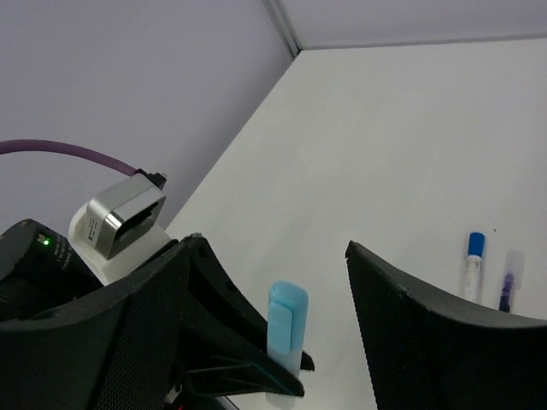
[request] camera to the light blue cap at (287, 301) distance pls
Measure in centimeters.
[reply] Roughly 18.8 cm from the viewpoint.
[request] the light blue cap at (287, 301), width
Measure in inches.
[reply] Roughly 0.9 in.
